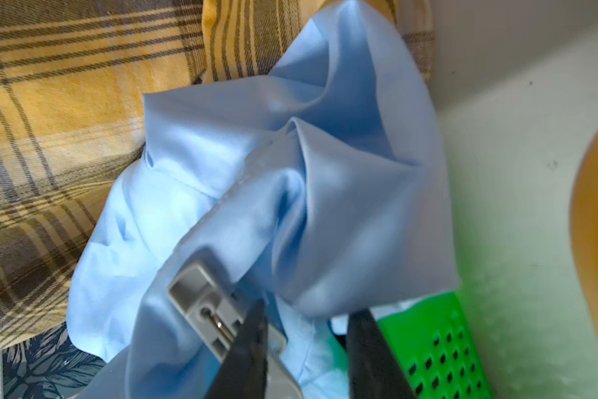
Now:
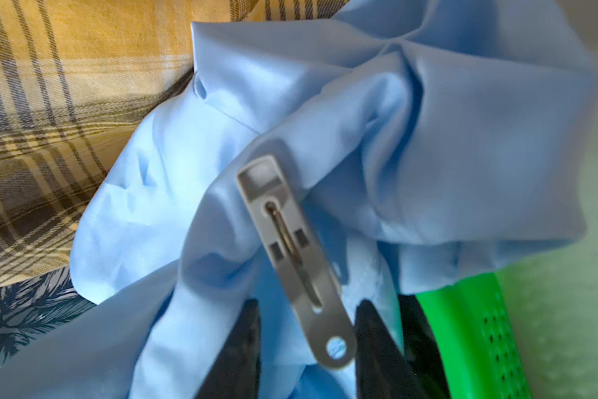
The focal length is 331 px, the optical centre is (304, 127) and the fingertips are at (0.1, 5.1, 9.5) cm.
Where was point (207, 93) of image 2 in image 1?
[153, 162]
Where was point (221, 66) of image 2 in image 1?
[164, 136]
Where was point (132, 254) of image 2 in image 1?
[121, 305]
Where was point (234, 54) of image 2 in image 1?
[174, 125]
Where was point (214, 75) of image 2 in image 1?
[159, 146]
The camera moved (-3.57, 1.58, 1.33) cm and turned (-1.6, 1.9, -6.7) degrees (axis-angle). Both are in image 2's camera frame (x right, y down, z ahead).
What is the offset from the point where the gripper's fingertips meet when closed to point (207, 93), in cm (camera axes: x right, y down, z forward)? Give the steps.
Same point in image 1: (153, 162)
Lens distortion: small
With the camera's turn undone = (153, 162) rotated by (1.6, -1.9, 6.7) degrees = (137, 134)
Parallax in x = 137 - 207 = -70 px
Pixels from centre = 137 - 304 = -167 px
Depth = (focal length · move right - pixels from centre · move ahead) / parallax = (331 · (-3.57) - (-167) · 1.33) / (-70) = (-1181.67 - (-222.11)) / (-70) = -959.56 / (-70) = 13.7 cm
Right of the camera = (x - centre x) · depth / focal length = (207 - 304) · 13.7 / 331 = -4.0 cm
Down from the camera = (y - centre y) · depth / focal length = (93 - 127) · 13.7 / 331 = -1.4 cm
Offset = (right, down, depth) - fingertips = (-4.0, -1.4, 13.7) - (0.1, 5.1, 9.5) = (-4.1, -6.5, 4.2) cm
Would closing now pinch that exact spot? no
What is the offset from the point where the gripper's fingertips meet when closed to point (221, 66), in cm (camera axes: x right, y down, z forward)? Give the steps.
Same point in image 1: (164, 136)
Lens distortion: small
With the camera's turn undone = (164, 136) rotated by (1.6, -1.9, 6.7) degrees = (151, 110)
Parallax in x = 151 - 221 = -70 px
Pixels from centre = 151 - 304 = -153 px
Depth = (focal length · move right - pixels from centre · move ahead) / parallax = (331 · (-3.57) - (-153) · 1.33) / (-70) = (-1181.67 - (-203.49)) / (-70) = -978.18 / (-70) = 14.0 cm
Right of the camera ≈ -3.5 cm
Down from the camera ≈ -2.4 cm
Offset = (right, down, depth) - fingertips = (-3.5, -2.4, 14.0) - (0.1, 5.1, 9.5) = (-3.6, -7.5, 4.5) cm
Would closing now pinch that exact spot? no
